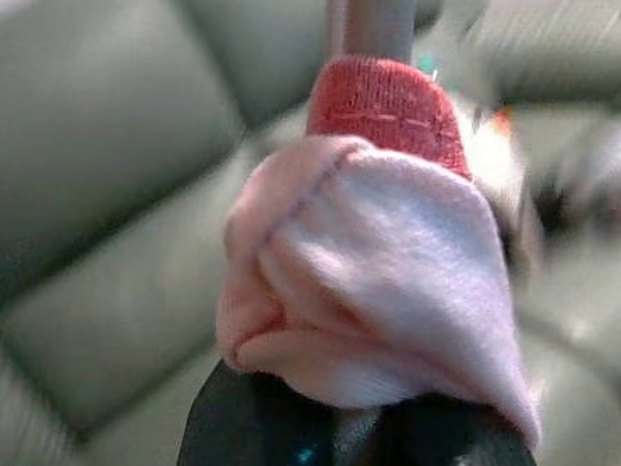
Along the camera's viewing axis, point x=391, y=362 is 6.1 centimetres out.
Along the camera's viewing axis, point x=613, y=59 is 101.2 centimetres out.
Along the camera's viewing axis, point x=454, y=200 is 6.5 centimetres out.
